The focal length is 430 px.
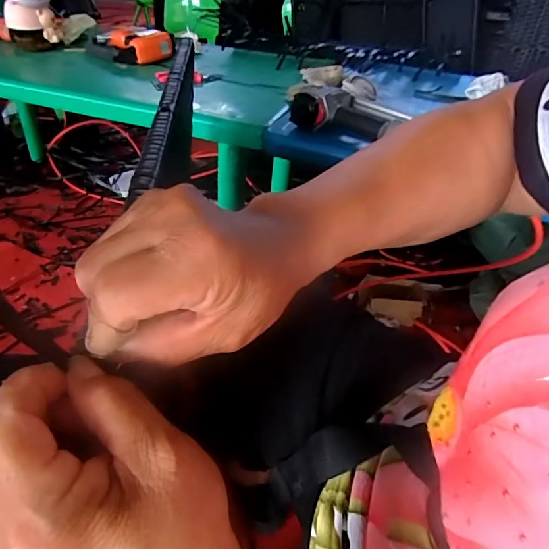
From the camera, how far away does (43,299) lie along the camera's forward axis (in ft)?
3.395

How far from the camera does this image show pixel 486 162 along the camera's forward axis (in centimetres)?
27.1

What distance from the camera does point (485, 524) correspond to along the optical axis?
175 millimetres

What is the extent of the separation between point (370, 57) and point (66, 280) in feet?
3.091

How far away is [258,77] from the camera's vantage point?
102.5cm

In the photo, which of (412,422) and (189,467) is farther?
(412,422)

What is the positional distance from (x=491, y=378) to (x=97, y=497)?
170mm

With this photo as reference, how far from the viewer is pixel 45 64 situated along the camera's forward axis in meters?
0.995

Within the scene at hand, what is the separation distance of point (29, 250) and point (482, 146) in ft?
4.228

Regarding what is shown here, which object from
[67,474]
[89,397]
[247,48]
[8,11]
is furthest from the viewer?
[247,48]

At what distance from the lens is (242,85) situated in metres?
0.964

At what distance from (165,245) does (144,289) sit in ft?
0.057

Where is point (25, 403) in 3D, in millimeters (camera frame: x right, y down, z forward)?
(-83, 43, 133)

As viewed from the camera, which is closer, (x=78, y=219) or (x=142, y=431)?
(x=142, y=431)

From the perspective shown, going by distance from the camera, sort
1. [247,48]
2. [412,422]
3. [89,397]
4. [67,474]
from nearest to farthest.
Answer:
[67,474]
[89,397]
[412,422]
[247,48]

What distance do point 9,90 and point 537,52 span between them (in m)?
1.989

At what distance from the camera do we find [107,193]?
4.820 feet

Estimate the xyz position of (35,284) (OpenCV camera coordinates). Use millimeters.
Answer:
(-635, 27, 1062)

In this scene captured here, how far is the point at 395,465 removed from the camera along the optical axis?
0.848 feet

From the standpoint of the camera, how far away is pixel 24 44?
116.4cm

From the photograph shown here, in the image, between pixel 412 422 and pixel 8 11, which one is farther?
pixel 8 11

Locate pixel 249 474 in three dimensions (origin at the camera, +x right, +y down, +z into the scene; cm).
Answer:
(-4.4, 31.4, 66.9)

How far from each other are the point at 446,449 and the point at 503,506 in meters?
0.056
